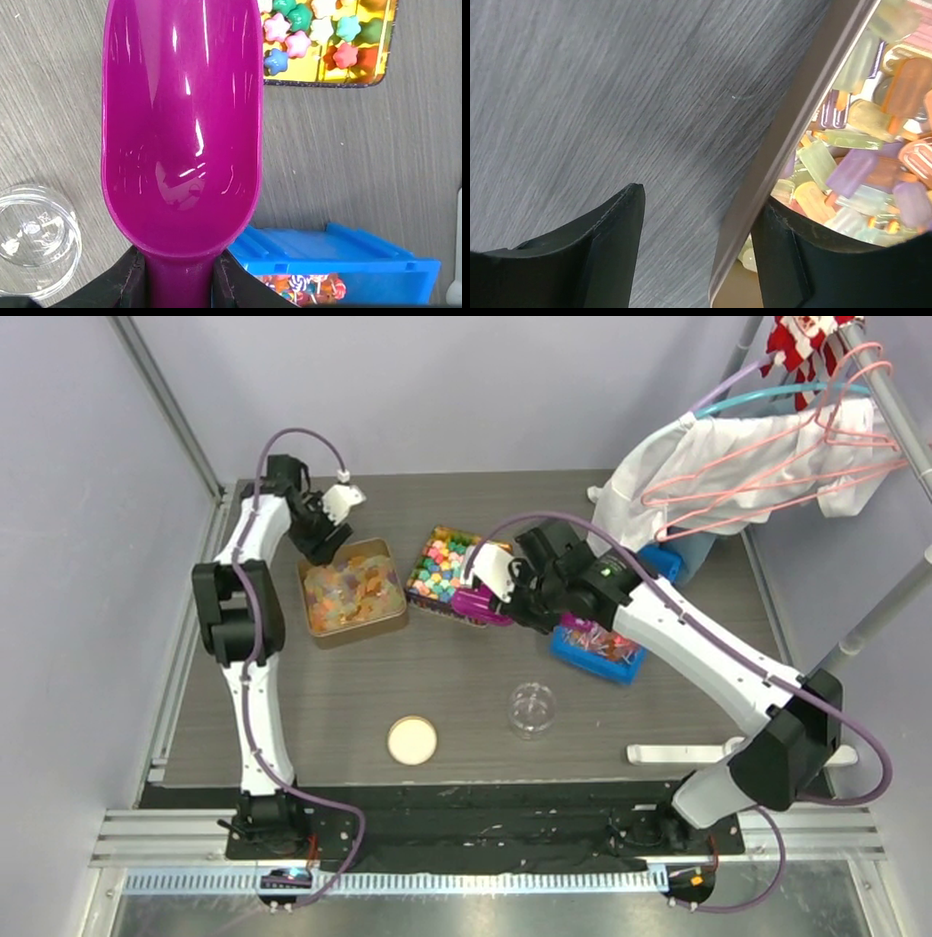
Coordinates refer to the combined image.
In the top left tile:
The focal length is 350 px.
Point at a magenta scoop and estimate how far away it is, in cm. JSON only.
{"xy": [183, 127], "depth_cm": 13.0}
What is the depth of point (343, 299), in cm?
41.7
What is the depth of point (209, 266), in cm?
12.1
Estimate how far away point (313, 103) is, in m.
0.357
